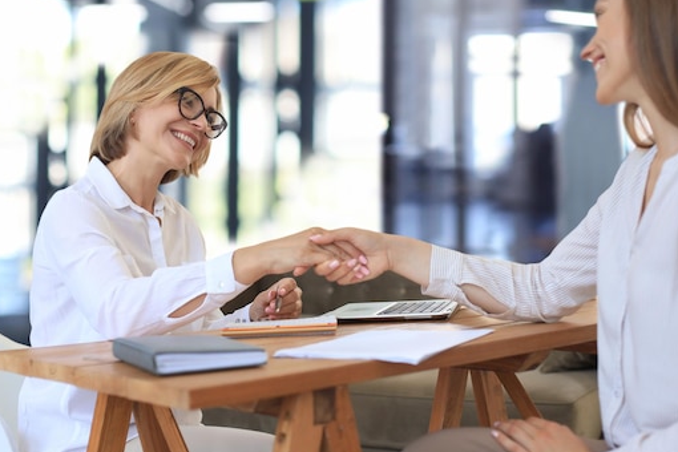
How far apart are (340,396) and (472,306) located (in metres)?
0.69

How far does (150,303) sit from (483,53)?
16.8 ft

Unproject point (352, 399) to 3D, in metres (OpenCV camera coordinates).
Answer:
(0.05, 0.60, 3.64)

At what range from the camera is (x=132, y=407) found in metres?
2.00

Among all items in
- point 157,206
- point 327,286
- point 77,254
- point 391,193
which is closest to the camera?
point 77,254

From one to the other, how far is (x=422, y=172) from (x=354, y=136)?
52cm

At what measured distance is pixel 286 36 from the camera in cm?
721

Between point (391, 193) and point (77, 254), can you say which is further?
point (391, 193)

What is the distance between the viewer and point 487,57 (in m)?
6.91

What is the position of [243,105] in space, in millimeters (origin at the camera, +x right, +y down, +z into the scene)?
(-653, -827, 7271)

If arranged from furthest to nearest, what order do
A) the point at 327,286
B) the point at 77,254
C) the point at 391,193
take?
the point at 391,193 → the point at 327,286 → the point at 77,254

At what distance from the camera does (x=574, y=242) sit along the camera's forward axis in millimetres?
2257

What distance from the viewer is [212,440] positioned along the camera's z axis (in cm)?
227

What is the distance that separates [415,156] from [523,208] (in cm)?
78

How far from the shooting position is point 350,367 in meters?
1.70

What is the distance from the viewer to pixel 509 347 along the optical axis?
206 centimetres

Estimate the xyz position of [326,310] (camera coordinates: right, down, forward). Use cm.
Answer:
(-5, 34, 426)

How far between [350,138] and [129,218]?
4.68 m

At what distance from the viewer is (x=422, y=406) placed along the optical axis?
357 cm

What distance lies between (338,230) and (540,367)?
1.67 m

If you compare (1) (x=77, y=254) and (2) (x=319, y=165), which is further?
(2) (x=319, y=165)

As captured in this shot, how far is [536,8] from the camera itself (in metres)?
6.82

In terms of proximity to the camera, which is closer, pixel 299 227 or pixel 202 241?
pixel 202 241
